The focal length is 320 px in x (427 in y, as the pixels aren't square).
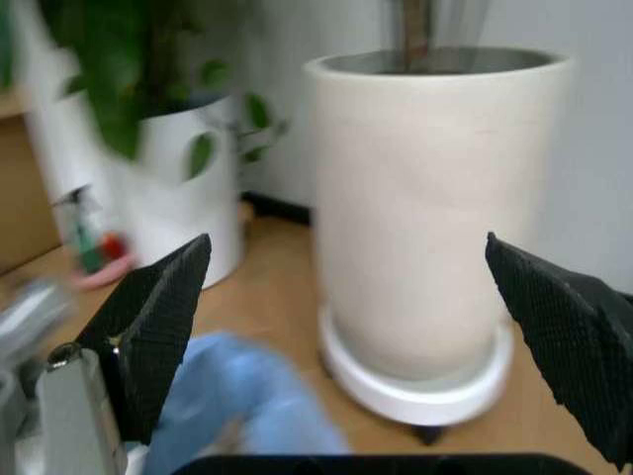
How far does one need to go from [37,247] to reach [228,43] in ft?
3.053

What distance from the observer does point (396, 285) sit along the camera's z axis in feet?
1.631

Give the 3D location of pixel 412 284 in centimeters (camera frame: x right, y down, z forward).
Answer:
(15.2, 5.1, 48.8)

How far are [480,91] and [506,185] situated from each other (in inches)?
4.66

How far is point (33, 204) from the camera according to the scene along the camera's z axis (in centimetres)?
116.5

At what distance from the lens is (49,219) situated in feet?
3.988

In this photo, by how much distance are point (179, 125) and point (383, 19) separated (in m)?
0.592

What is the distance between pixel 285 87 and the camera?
3.745ft

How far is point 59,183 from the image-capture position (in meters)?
1.088

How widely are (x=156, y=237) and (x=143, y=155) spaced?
7.18 inches

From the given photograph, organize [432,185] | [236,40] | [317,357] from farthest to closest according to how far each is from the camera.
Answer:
1. [236,40]
2. [317,357]
3. [432,185]

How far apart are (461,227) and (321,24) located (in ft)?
2.476

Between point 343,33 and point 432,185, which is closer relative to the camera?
point 432,185

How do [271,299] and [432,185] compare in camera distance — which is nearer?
[432,185]

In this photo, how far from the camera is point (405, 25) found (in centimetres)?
49.5

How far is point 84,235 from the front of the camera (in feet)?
3.529

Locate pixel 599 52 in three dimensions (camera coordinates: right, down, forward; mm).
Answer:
(621, -304, 687)

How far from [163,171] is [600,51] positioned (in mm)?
1046

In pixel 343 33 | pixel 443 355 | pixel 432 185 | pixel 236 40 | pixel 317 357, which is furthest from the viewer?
pixel 236 40

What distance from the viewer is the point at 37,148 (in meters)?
1.144

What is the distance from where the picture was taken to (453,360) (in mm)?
558

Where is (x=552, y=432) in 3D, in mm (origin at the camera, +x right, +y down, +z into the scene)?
(463, 280, 613)

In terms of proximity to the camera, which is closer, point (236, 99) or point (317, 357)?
point (317, 357)
